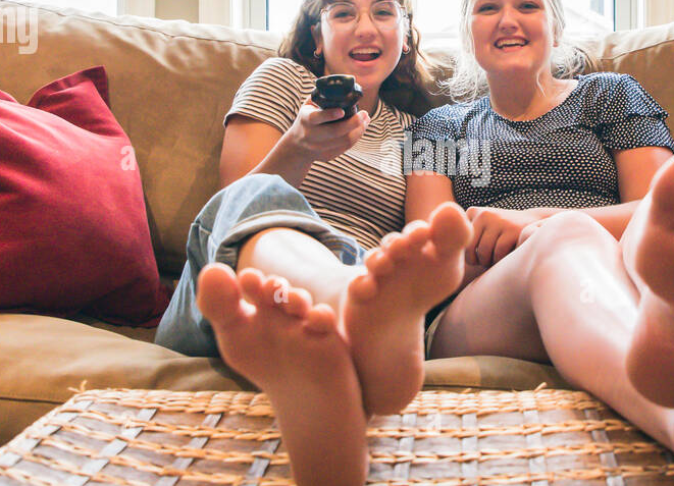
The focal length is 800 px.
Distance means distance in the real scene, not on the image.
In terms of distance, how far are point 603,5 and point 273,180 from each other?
1740mm

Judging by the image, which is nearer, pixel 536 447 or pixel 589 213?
pixel 536 447

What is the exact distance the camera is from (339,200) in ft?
4.78

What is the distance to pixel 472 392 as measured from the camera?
1.01 m

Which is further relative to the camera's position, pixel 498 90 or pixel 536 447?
pixel 498 90

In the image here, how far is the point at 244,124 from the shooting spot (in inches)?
56.9

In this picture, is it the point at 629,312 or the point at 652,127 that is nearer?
the point at 629,312

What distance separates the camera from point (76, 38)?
1.71m

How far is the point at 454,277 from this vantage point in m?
0.65

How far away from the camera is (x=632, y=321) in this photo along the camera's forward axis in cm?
76

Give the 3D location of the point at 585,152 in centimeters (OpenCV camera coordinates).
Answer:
(46, -17, 143)

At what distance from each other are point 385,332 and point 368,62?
0.96 metres

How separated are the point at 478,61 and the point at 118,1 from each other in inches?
50.3

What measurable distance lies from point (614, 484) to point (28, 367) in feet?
2.46

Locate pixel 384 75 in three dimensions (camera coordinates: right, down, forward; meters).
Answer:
(0.09, -0.33, 1.54)

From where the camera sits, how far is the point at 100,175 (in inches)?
55.4

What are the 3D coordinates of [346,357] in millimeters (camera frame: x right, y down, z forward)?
(9, 93, 661)

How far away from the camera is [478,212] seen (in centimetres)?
123

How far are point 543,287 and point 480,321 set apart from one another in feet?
0.62

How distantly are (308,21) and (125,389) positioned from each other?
2.86ft

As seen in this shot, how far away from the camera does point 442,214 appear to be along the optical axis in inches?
24.6

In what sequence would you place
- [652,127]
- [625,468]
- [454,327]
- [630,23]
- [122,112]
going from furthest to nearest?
[630,23]
[122,112]
[652,127]
[454,327]
[625,468]

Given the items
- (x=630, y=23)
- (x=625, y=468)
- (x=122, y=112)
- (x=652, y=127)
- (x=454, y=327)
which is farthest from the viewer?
(x=630, y=23)
